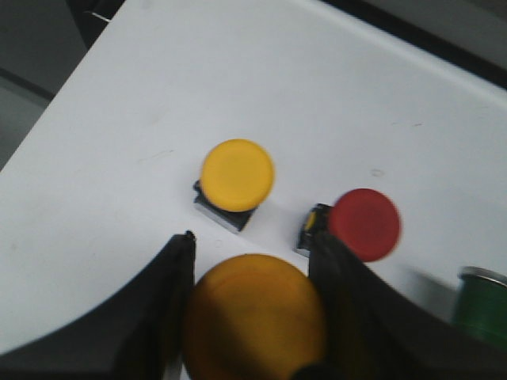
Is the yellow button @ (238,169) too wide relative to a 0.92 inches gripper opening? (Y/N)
Y

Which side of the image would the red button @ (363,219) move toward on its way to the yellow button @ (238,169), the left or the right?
left

